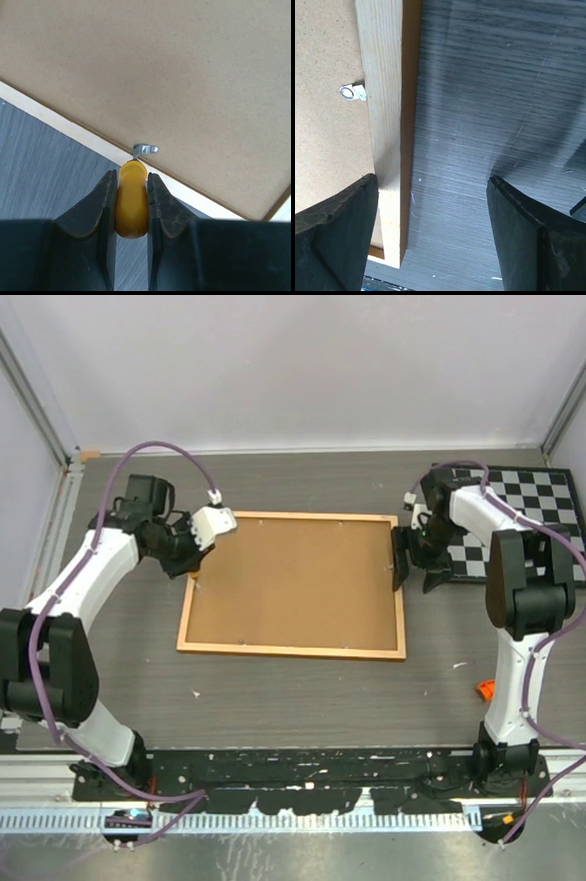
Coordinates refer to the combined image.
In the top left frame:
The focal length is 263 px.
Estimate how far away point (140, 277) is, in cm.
29.2
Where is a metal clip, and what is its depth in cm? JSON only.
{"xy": [145, 148], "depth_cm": 23.9}
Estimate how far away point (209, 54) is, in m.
0.212
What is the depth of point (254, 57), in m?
0.206
